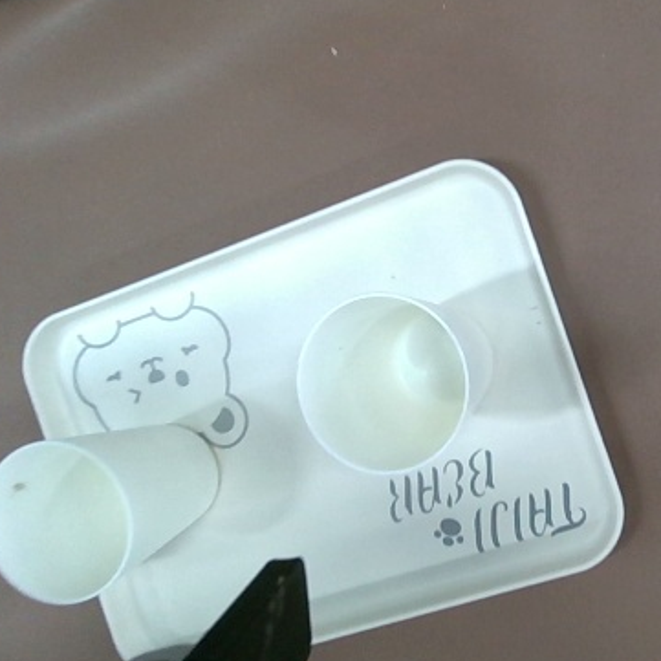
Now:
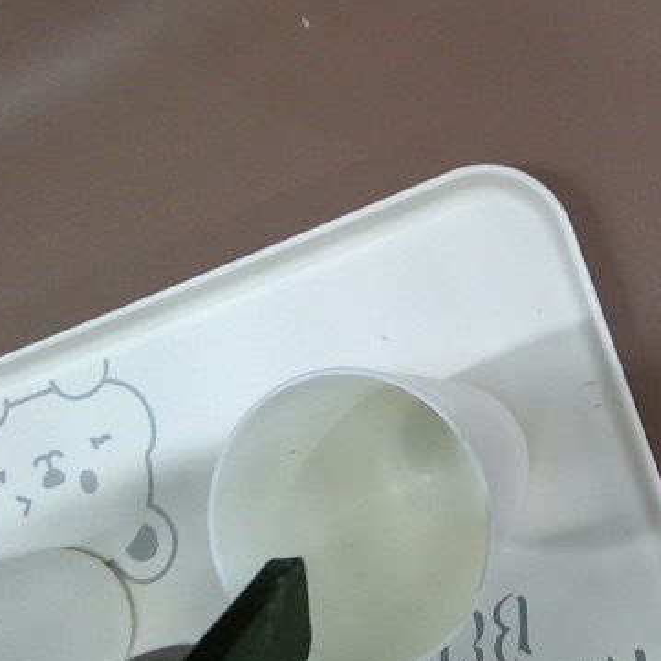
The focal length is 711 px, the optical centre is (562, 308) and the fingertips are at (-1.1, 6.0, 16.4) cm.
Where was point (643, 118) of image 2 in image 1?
[572, 128]
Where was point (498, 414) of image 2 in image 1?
[474, 328]
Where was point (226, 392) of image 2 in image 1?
[281, 315]
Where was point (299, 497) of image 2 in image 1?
[345, 377]
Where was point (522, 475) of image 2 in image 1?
[488, 369]
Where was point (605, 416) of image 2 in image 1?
[543, 330]
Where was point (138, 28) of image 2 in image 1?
[211, 52]
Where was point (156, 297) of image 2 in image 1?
[230, 248]
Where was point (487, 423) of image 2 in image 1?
[468, 333]
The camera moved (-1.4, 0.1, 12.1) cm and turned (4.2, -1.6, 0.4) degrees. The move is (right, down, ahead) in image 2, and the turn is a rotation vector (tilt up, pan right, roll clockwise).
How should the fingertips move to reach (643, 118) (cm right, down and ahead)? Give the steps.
Match in image 1: (572, 128)
Lens distortion: small
With the camera's turn undone = (572, 128) rotated by (-4.2, 1.6, -0.4) degrees = (591, 182)
Disparity in y = 182 - 118 = 64 px
Pixels from centre = 182 - 308 = -126 px
Depth = (focal length × move down - pixels from centre × move ahead) / disparity = (711 × 0.1 - (-126) × 12.1) / 64 = (71.1 - (-1524.6)) / 64 = 1595.7 / 64 = 24.9 cm
Right of the camera = (x - centre x) × depth / focal length = (643 - 562) × 24.9 / 711 = 2.8 cm
Down from the camera = (y - centre y) × depth / focal length = (118 - 308) × 24.9 / 711 = -6.7 cm
Offset = (right, down, depth) - fingertips = (2.8, -6.7, 24.9) - (-1.1, 6.0, 16.4) = (3.9, -12.7, 8.5) cm
If I closed now, would that point be between the fingertips? no
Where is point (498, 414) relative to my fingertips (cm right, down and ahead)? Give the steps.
Match in image 1: (474, 328)
Lens distortion: small
With the camera's turn undone = (474, 328) rotated by (-4.2, 1.6, -0.4) degrees = (494, 381)
Disparity in y = 381 - 414 = -33 px
Pixels from centre = 381 - 308 = 73 px
Depth = (focal length × move down - pixels from centre × move ahead) / disparity = (711 × 0.1 - 73 × 12.1) / (-33) = (71.1 - 883.3) / (-33) = -812.2 / (-33) = 24.6 cm
Right of the camera = (x - centre x) × depth / focal length = (498 - 562) × 24.6 / 711 = -2.2 cm
Down from the camera = (y - centre y) × depth / focal length = (414 - 308) × 24.6 / 711 = 3.7 cm
Offset = (right, down, depth) - fingertips = (-2.2, 3.7, 24.6) - (-1.1, 6.0, 16.4) = (-1.1, -2.3, 8.2) cm
If I closed now, would that point be between the fingertips? no
